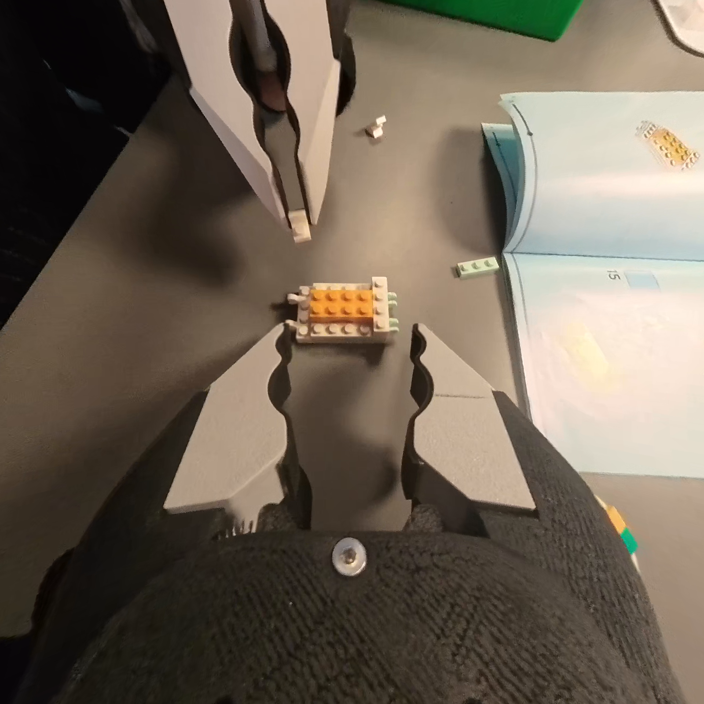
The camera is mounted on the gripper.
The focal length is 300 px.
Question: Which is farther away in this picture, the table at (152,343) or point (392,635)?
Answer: table at (152,343)

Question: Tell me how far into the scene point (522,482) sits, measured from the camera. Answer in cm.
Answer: 6.6

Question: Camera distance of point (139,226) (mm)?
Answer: 187

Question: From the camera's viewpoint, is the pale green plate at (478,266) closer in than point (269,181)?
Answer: no

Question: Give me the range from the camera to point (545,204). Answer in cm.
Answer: 16.3

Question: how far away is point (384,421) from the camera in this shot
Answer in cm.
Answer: 14.9

